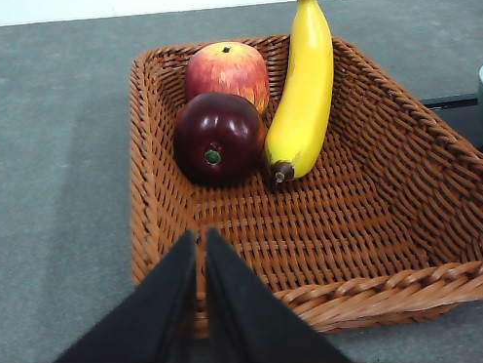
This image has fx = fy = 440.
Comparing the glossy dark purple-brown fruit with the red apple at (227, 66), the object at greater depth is the red apple.
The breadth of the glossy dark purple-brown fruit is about 6.0cm.
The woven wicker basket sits 27.1cm from the camera.
